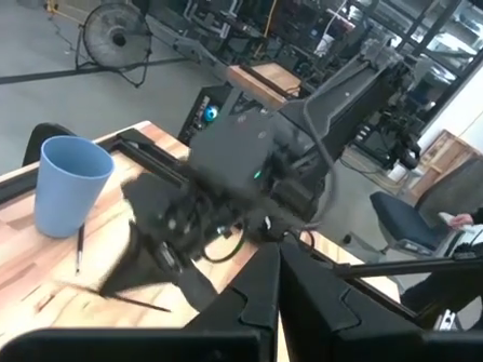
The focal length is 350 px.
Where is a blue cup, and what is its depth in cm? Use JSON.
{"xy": [78, 165], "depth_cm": 47.7}
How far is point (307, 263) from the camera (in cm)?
8.9
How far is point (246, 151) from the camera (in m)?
0.29
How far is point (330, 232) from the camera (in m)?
2.70
